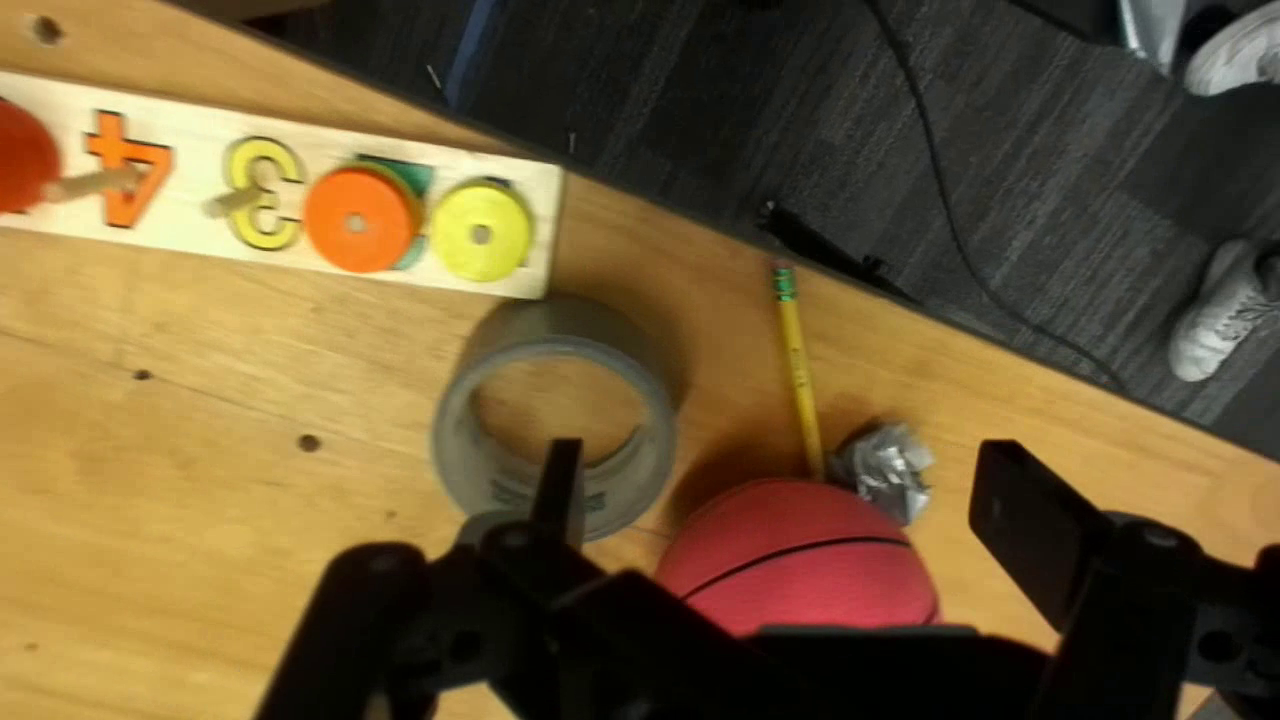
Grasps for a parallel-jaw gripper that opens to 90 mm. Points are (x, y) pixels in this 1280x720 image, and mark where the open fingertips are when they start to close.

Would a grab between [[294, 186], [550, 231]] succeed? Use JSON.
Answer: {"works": true}

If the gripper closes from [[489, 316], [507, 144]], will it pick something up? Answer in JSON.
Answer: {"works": false, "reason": "blocked"}

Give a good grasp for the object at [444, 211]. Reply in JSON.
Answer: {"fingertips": [[393, 304], [404, 126]]}

